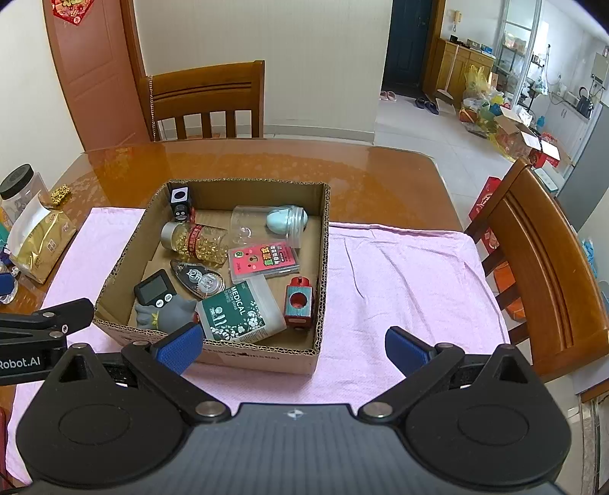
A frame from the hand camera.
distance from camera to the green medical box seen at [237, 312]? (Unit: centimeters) 28.3
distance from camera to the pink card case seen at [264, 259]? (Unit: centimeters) 35.9
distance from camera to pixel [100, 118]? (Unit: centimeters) 133.8
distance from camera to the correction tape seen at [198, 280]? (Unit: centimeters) 33.8
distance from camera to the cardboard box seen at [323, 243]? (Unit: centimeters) 31.9
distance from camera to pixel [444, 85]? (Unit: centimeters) 263.7
